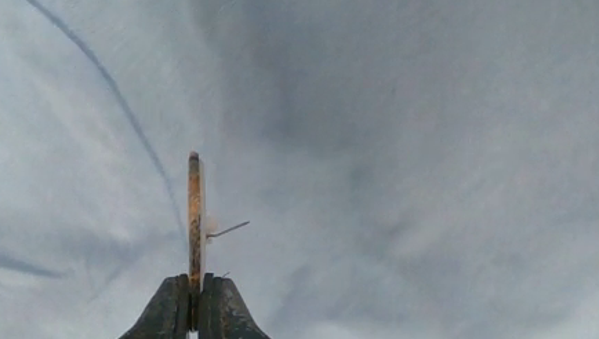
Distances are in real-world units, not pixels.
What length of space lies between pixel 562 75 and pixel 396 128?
0.128 ft

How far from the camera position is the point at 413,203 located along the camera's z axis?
16.6cm

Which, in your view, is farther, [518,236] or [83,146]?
[83,146]

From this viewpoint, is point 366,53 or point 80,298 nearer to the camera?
point 366,53

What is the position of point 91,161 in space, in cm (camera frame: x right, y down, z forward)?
(-7.3, -0.3, 20.0)

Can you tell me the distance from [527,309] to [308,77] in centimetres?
8.4

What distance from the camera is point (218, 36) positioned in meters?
0.17

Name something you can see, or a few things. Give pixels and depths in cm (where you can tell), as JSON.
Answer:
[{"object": "brooch", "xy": [195, 210]}, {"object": "shirt", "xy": [452, 127], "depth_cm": 15.8}]

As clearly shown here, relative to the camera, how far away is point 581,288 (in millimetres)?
155

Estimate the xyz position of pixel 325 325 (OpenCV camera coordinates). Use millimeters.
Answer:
(7, 48, 181)

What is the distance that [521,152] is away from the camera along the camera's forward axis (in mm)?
153

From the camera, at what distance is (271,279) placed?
7.24 inches

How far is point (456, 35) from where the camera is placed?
15.1cm

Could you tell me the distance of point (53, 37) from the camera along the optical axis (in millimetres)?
192

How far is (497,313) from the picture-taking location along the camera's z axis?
0.537ft

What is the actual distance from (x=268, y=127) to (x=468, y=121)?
0.05m

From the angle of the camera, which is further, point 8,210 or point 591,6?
point 8,210

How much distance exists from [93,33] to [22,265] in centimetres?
9.5
